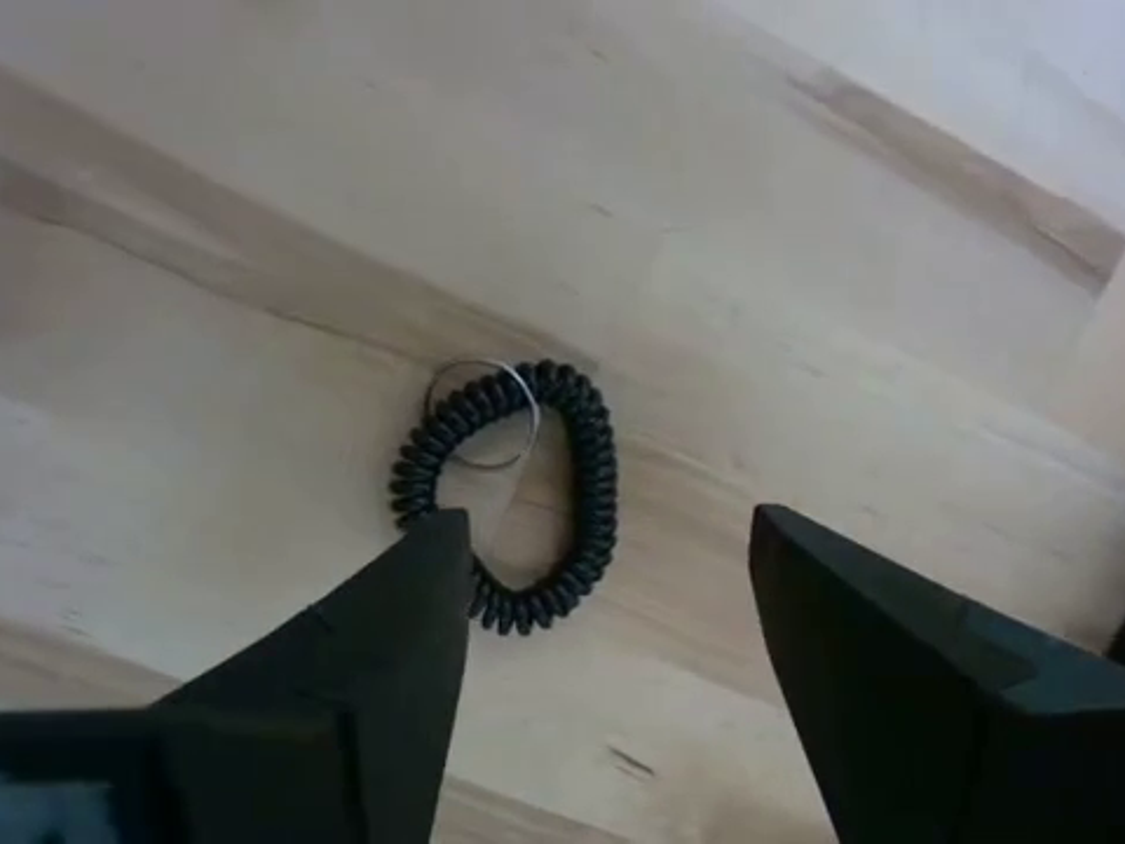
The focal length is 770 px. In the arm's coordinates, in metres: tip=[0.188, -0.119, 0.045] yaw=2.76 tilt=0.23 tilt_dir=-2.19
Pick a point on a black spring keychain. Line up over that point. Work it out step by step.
Black spring keychain: at (507, 491)
Where the gripper would land: (590, 470)
Error right in the picture ~ -0.017 m
Error up in the picture ~ -0.005 m
Picture right, in the arm's axes = (cos(yaw), sin(yaw)) = (cos(2.76), sin(2.76)) = (-0.928, 0.372)
Picture up, in the arm's axes = (-sin(yaw), cos(yaw)) = (-0.372, -0.928)
Move = error right * picture right + error up * picture up = -0.017 * (-0.928, 0.372) + (-0.005) * (-0.372, -0.928) = (0.018, -0.002) m
New position = tip + move = (0.188, -0.119) + (0.018, -0.002) = (0.206, -0.121) m
Length of the move = sqrt(0.018**2 + (-0.002)**2) = 0.018 m
Already lined up (within 0.02 m)? 0.018 < 0.02, so yes
